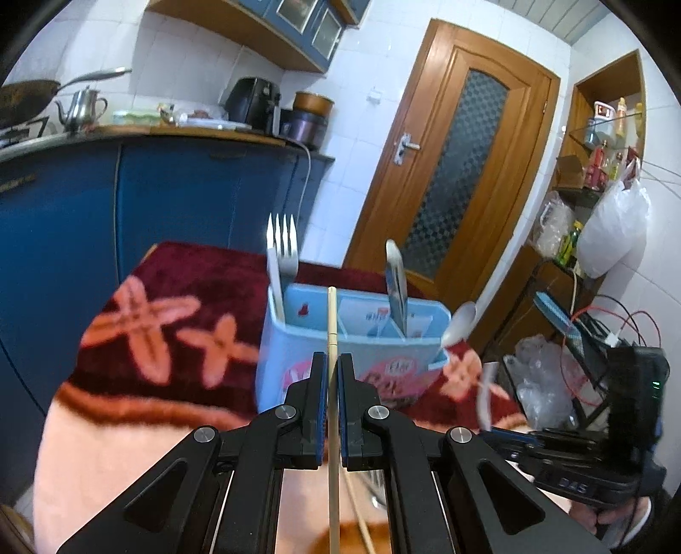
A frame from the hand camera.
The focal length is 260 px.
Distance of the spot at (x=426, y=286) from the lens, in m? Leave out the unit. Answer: 1.490
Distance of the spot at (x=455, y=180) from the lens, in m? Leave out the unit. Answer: 1.210
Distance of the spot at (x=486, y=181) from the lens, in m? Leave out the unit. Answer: 1.163
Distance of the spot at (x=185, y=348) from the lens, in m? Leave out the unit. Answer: 0.241
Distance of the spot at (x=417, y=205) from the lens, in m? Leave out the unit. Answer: 1.307
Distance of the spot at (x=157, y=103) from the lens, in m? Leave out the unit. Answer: 0.674
